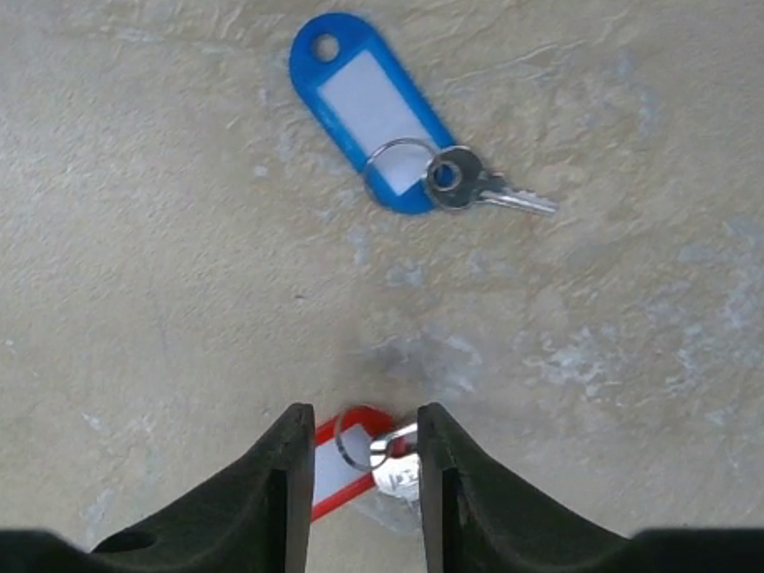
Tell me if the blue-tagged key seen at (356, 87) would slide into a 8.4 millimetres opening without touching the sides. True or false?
False
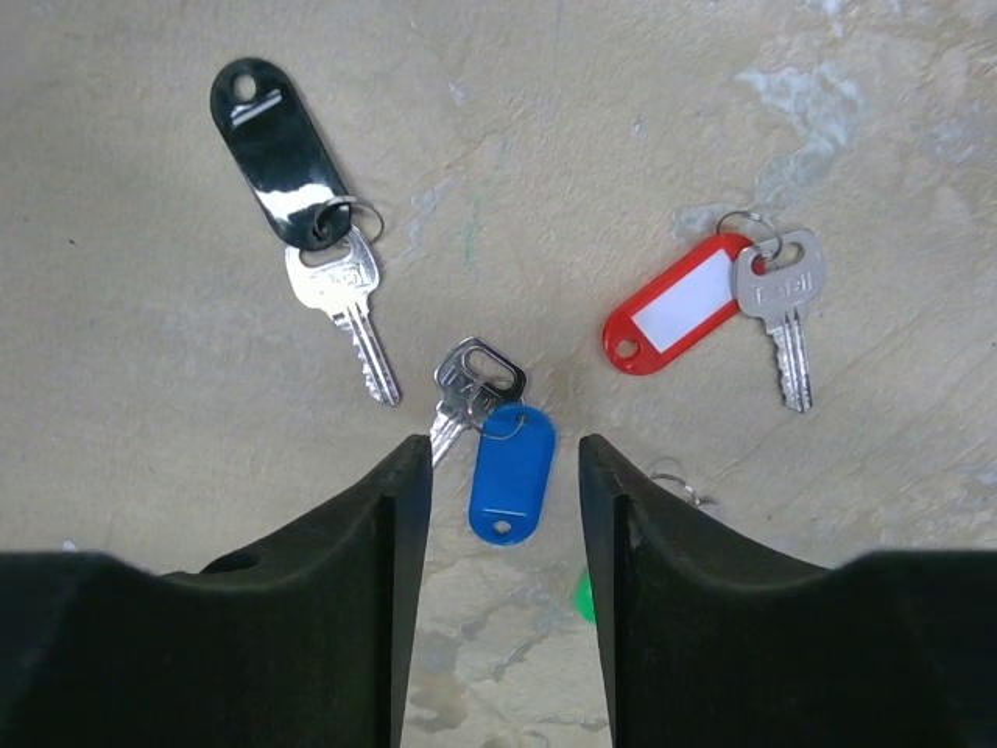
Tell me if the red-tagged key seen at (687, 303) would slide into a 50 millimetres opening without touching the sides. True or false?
True
